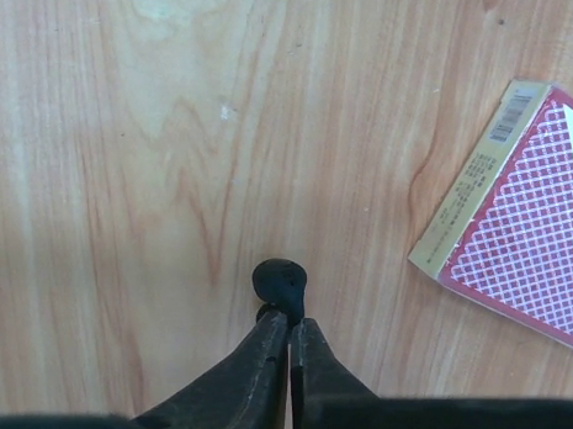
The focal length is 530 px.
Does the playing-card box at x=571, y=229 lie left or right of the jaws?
Right.
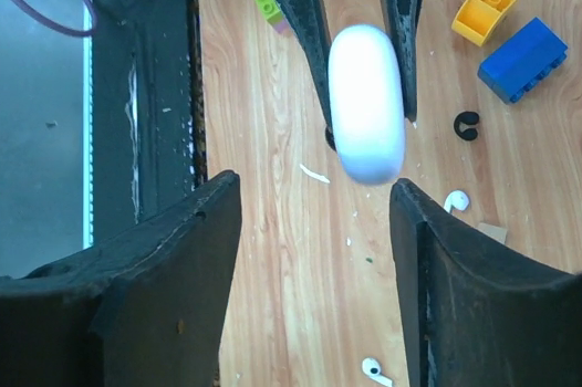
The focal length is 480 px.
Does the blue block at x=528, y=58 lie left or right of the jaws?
Right.
